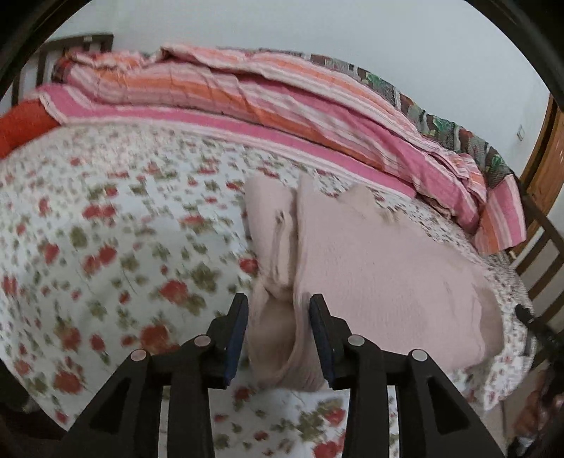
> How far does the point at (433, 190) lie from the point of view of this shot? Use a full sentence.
The estimated depth of the point at (433, 190) from the camera is 49 centimeters.
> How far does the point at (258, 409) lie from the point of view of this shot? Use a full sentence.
The estimated depth of the point at (258, 409) from the camera is 11 centimeters.
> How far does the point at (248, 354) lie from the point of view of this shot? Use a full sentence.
The estimated depth of the point at (248, 354) from the camera is 13 centimeters.
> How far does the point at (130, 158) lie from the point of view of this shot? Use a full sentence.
The estimated depth of the point at (130, 158) from the camera is 24 centimeters.
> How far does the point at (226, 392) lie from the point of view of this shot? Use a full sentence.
The estimated depth of the point at (226, 392) from the camera is 11 centimeters.
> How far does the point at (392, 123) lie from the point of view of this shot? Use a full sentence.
The estimated depth of the point at (392, 123) from the camera is 42 centimeters.
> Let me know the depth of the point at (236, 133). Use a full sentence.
The camera is separated from the point at (236, 133) by 41 centimeters.
